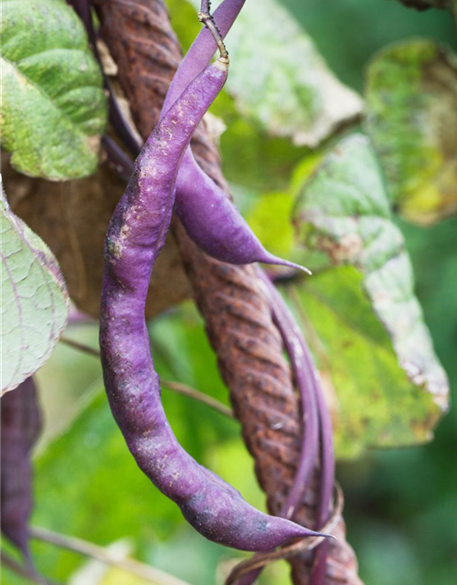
Q: Camera distance of the curved purple bean located at (132, 338)?
a) 225 mm b) 376 mm
A: a
